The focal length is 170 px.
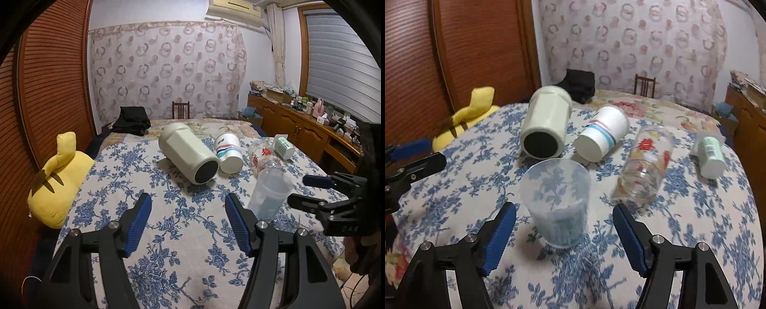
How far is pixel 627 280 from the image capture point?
0.405ft

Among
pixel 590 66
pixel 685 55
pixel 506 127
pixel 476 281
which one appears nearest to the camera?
pixel 476 281

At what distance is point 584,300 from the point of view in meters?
0.110

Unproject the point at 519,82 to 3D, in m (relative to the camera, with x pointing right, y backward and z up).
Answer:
(-0.411, -1.126, 0.546)

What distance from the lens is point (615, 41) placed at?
1571 mm

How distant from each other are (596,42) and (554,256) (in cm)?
209.2

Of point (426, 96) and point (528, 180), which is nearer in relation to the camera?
point (528, 180)

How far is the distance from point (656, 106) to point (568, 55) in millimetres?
1360

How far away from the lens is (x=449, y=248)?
0.181ft

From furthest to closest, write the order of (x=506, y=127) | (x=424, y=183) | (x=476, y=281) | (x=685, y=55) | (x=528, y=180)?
(x=685, y=55) → (x=506, y=127) → (x=424, y=183) → (x=528, y=180) → (x=476, y=281)

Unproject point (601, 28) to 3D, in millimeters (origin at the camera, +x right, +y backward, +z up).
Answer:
(326, -1524, 1451)

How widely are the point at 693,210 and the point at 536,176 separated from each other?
0.668ft

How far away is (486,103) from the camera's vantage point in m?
0.638

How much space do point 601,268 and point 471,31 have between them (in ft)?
3.654

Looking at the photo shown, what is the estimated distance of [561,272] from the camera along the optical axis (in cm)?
13.5

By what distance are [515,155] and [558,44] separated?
81.95 inches

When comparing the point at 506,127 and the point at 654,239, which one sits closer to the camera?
the point at 654,239

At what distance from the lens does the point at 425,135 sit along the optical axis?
58.5 cm

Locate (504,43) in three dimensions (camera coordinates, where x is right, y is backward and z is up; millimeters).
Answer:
(-458, -883, 756)

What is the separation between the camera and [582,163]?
10.17 inches

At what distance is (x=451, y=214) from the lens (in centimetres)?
18.2

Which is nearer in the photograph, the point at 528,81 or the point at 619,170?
the point at 619,170
